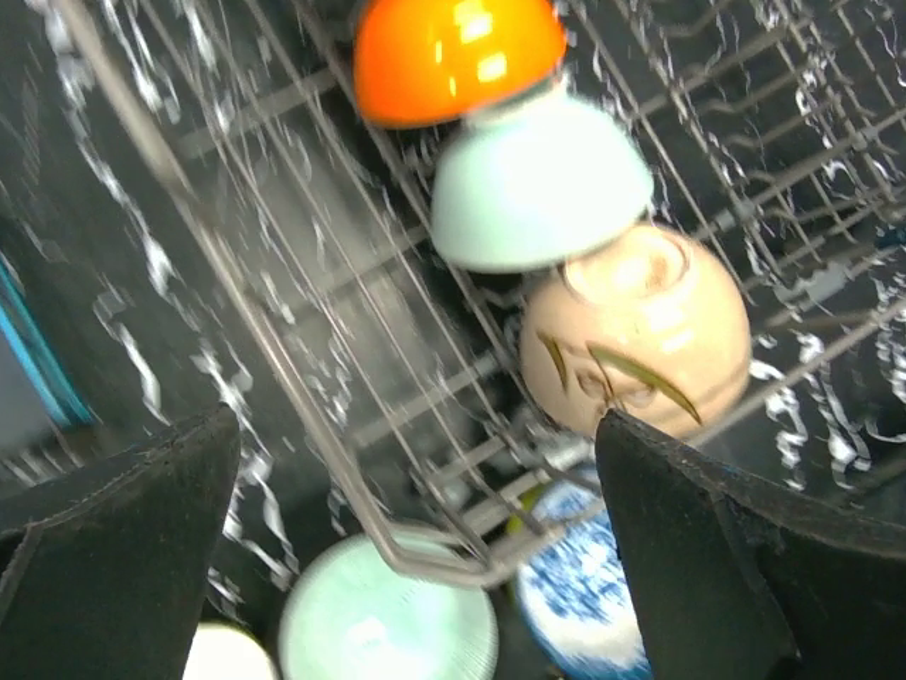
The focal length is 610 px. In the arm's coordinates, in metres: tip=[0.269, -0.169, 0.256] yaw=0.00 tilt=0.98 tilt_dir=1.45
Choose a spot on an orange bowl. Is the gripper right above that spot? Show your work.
Orange bowl: pixel (450, 55)
Spot straight below the gripper: (352, 406)
Offset right in the image ≈ 0.037 m
Offset up in the image ≈ 0.168 m
Image right, in the arm's axes = (cos(yaw), sin(yaw)) = (cos(0.00), sin(0.00)) = (1.000, 0.000)
Image up, in the arm's axes = (-sin(yaw), cos(yaw)) = (0.000, 1.000)
Move = offset right × image right + offset up × image up = 0.037 × (1.000, 0.000) + 0.168 × (0.000, 1.000) = (0.037, 0.168) m
Target = tip + move = (0.269, -0.169) + (0.037, 0.168) = (0.306, -0.001) m
Distance to move = √(0.037² + 0.168²) = 0.172 m
Lined up (within 0.02 m)? 0.172 ≥ 0.02, so no
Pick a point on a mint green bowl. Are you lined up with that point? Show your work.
Mint green bowl: pixel (542, 190)
Spot straight below the gripper: (352, 406)
Offset right in the image ≈ 0.078 m
Offset up in the image ≈ 0.101 m
Image right, in the arm's axes = (cos(yaw), sin(yaw)) = (cos(0.00), sin(0.00)) = (1.000, 0.000)
Image up, in the arm's axes = (-sin(yaw), cos(yaw)) = (0.000, 1.000)
Move = offset right × image right + offset up × image up = 0.078 × (1.000, 0.000) + 0.101 × (0.000, 1.000) = (0.078, 0.101) m
Target = tip + move = (0.269, -0.169) + (0.078, 0.101) = (0.347, -0.068) m
Distance to move = √(0.078² + 0.101²) = 0.128 m
Lined up (within 0.02 m)? 0.128 ≥ 0.02, so no
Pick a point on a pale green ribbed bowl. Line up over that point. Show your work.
Pale green ribbed bowl: pixel (380, 624)
Spot straight below the gripper: (352, 406)
Offset right in the image ≈ 0.013 m
Offset up in the image ≈ -0.118 m
Image right, in the arm's axes = (cos(yaw), sin(yaw)) = (cos(0.00), sin(0.00)) = (1.000, 0.000)
Image up, in the arm's axes = (-sin(yaw), cos(yaw)) = (0.000, 1.000)
Move = offset right × image right + offset up × image up = 0.013 × (1.000, 0.000) + (-0.118) × (0.000, 1.000) = (0.013, -0.118) m
Target = tip + move = (0.269, -0.169) + (0.013, -0.118) = (0.282, -0.287) m
Distance to move = √(0.013² + (-0.118)²) = 0.119 m
Lined up already (within 0.02 m)? 0.119 ≥ 0.02, so no
